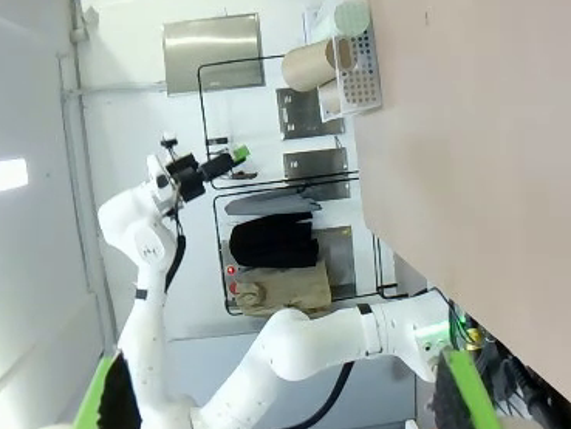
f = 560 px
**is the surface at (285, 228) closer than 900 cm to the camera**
Yes

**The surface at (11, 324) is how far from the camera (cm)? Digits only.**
285.6

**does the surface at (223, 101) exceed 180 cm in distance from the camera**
Yes

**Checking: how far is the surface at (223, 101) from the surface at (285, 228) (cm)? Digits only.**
108.9

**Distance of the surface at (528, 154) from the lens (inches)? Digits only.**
17.4

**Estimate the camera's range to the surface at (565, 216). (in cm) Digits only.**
39.4

